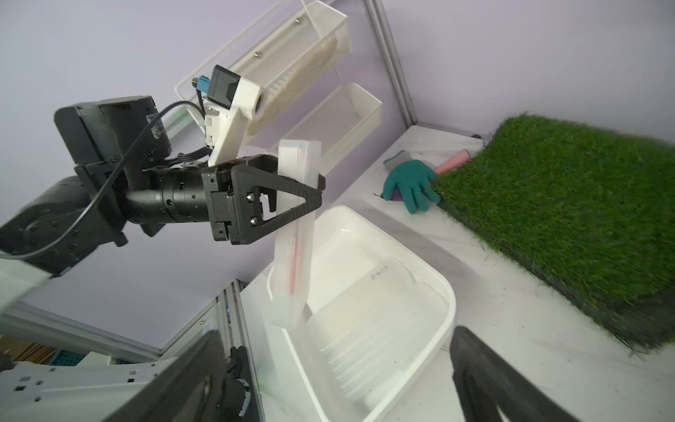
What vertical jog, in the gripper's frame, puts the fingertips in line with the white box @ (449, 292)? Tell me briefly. It's 16.0 cm down in the gripper's frame.
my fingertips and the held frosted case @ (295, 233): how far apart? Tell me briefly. roughly 15.6 cm
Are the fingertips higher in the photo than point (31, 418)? Yes.
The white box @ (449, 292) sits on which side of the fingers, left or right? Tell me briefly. Should be right.
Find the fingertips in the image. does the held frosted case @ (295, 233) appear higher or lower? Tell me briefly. In the image, the held frosted case @ (295, 233) appears higher than the fingertips.
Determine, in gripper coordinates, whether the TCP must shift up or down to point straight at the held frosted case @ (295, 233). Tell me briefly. The gripper should go down.
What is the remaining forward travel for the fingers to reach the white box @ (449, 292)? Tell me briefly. 18.4 cm more.
